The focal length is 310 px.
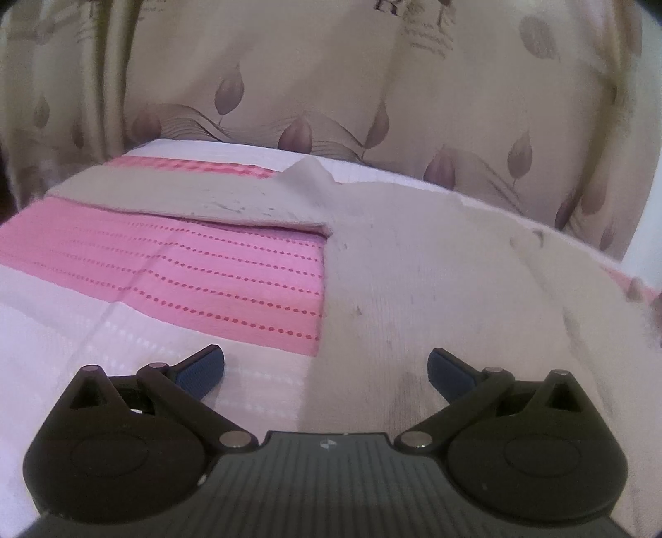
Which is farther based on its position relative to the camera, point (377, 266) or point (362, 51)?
point (362, 51)

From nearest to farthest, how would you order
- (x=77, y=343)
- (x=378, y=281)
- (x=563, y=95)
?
(x=77, y=343), (x=378, y=281), (x=563, y=95)

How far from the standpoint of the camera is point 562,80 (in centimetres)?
34.9

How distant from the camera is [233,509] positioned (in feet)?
0.133

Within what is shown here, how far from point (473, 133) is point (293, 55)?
0.325 m

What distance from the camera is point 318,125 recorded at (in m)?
0.477

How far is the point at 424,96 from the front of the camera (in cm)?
41.8

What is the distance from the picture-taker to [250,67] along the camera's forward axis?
42.2 centimetres

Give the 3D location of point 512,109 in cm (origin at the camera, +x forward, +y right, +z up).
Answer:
(40.9, 31.1, 28.4)

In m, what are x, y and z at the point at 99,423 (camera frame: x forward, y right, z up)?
(0.053, -0.056, -0.036)

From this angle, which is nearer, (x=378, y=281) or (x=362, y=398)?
(x=362, y=398)

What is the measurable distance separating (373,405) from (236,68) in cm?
53.2

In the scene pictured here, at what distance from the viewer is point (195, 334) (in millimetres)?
168

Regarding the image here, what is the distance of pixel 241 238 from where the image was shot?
255 mm

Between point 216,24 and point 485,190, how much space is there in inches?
21.94

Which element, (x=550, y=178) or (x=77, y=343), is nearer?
(x=77, y=343)

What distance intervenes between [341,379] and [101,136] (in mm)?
587

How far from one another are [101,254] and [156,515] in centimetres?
24.0

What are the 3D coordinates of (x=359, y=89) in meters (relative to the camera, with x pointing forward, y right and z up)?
(0.429, 0.046, 0.296)

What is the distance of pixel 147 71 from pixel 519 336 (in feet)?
2.073

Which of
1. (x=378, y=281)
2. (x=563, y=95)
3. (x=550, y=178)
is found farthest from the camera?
(x=550, y=178)

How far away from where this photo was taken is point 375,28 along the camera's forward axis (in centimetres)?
36.3

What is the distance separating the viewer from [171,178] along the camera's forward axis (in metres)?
0.327
